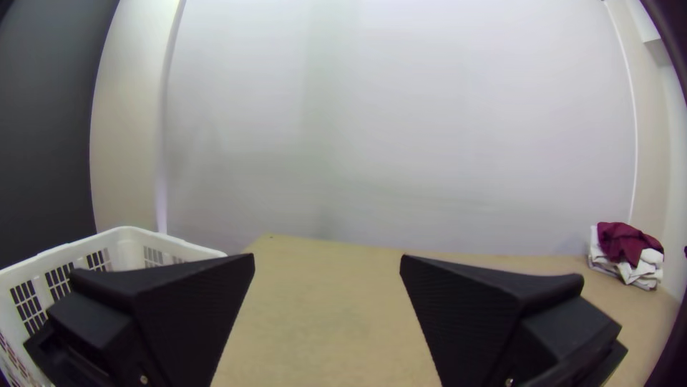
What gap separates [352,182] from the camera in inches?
24.45

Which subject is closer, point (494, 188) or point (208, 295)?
point (208, 295)

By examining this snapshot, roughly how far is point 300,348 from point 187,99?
723 millimetres

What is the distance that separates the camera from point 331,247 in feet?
1.77

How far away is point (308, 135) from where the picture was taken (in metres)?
0.61

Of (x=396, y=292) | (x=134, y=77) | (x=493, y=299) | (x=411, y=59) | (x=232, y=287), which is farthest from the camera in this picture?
(x=134, y=77)

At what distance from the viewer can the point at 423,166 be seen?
584 millimetres

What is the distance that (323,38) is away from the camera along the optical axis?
0.55m

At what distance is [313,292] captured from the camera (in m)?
0.36

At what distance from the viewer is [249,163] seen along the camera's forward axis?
2.096ft

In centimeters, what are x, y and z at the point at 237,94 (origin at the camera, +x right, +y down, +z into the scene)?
(-24.1, -28.4, 60.3)

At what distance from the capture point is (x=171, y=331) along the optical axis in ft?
0.16

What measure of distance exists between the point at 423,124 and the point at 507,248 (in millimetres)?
438

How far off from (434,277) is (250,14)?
0.78 meters

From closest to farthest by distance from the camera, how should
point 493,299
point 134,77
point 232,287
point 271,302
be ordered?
point 493,299 → point 232,287 → point 271,302 → point 134,77

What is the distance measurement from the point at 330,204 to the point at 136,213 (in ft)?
2.40

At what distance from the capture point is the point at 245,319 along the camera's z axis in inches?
10.92

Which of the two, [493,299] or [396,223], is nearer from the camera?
[493,299]

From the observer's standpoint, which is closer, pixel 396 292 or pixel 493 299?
pixel 493 299

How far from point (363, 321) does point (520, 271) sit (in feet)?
1.32

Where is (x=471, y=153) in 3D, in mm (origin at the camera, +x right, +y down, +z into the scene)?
(375, -117, 553)

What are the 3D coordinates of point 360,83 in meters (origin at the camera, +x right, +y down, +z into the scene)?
(0.085, -0.283, 0.561)

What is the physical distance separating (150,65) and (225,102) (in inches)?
15.31
